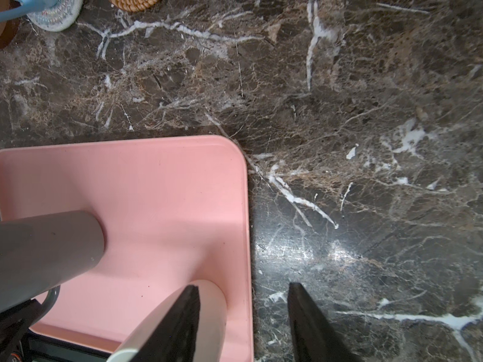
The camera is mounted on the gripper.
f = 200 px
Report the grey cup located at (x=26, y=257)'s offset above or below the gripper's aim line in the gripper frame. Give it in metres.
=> Down by 0.053 metres
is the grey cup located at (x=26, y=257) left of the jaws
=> Yes
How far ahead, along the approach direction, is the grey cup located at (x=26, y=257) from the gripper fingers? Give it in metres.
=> 0.074 metres
